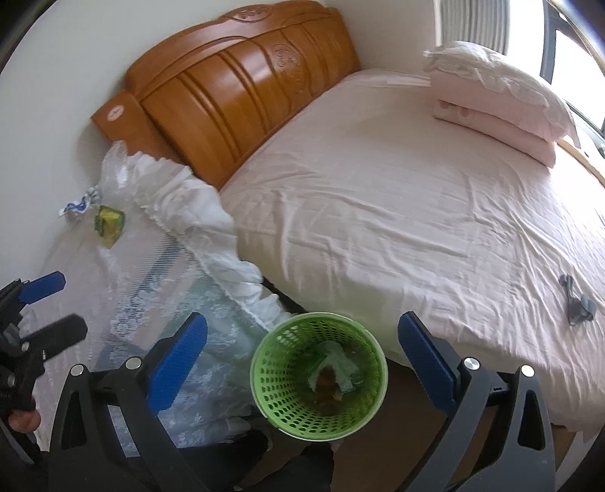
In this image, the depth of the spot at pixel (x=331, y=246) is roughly 0.566 m.
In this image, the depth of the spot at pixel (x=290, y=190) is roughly 0.690 m.
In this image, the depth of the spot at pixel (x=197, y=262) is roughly 0.306 m.
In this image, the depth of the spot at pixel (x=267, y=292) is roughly 0.537 m.
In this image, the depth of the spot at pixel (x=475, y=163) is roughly 0.608 m.
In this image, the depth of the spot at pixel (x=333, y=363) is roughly 0.579 m.
